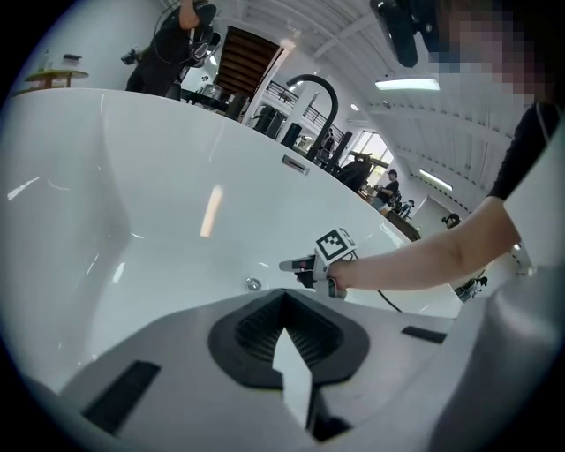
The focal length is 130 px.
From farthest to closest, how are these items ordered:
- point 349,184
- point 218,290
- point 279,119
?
point 279,119, point 349,184, point 218,290

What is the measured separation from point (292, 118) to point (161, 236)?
9.295 feet

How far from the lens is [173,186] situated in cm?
31.3

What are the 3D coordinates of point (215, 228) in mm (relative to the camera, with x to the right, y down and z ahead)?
(-226, 10, 414)

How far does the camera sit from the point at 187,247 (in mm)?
402

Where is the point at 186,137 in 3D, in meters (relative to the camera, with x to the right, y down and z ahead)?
(-0.263, -0.238, 0.274)

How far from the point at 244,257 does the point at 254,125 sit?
2896mm

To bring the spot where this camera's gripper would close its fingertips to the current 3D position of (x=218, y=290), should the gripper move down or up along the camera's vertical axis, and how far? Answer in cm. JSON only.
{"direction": "down", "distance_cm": 18.1}

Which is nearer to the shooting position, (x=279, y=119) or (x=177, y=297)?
(x=177, y=297)

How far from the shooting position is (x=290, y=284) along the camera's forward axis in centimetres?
56.5

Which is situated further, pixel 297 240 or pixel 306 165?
pixel 297 240

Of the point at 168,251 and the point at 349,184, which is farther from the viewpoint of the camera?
the point at 349,184

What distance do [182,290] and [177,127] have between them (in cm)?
49.5

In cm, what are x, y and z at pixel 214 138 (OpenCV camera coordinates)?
(-19.0, -24.1, 30.5)

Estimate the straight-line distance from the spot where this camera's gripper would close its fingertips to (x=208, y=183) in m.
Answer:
0.372

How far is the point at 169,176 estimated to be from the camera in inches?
11.61

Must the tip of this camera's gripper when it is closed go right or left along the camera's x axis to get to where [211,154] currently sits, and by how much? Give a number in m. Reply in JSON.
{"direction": "left", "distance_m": 0.208}

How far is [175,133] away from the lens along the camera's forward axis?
258 mm

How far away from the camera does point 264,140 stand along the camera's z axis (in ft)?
1.174

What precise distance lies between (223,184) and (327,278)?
15.33 inches

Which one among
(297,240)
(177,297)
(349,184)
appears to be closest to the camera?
(177,297)

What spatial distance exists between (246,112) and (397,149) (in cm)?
409.3

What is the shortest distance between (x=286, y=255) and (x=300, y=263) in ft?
0.584

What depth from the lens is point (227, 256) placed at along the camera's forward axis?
467mm

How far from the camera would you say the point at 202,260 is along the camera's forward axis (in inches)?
16.88

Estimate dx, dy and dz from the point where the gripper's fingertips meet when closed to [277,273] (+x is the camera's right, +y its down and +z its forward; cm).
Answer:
(-3.5, 15.6, 45.1)

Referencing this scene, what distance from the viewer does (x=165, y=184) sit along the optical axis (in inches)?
11.79
